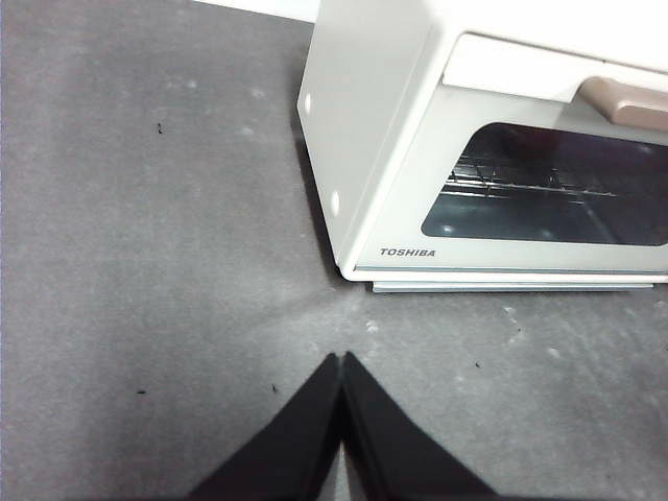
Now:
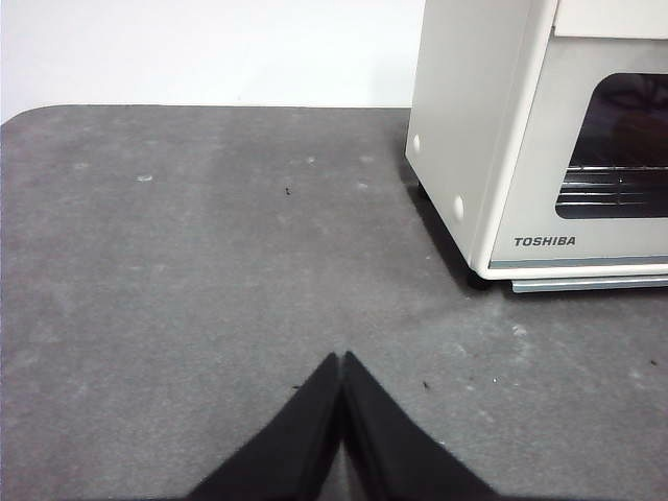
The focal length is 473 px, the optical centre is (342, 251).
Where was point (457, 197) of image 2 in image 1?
[335, 195]
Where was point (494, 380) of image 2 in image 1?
hidden
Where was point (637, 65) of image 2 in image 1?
[516, 118]
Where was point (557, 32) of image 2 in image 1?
[445, 81]
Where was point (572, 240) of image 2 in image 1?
[432, 253]
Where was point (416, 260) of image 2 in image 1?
[290, 238]
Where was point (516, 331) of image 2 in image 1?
[368, 328]
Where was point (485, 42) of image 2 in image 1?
[381, 47]
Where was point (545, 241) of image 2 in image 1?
[408, 252]
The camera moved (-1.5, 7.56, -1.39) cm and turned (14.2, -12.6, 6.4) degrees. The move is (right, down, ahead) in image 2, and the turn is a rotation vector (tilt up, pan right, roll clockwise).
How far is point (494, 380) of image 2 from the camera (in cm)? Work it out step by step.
Match in image 1: hidden, so can't triangulate
Depth ≈ 27.9 cm
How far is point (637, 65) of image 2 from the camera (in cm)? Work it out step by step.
Match in image 1: (516, 118)
Lens distortion: small
Corrected for the turn = (516, 118) rotated by (-14.2, 12.6, -6.4) degrees = (624, 206)
Shift in y = 206 − 65 = 141 px
Pixels from centre = 206 − 251 = -45 px
Depth = (focal length × move down − pixels from centre × move ahead) ÷ shift = (473 × 7.56 − (-45) × (-1.39)) ÷ 141 = (3575.88 − 62.55) ÷ 141 = 3513.33 ÷ 141 = 24.9 cm
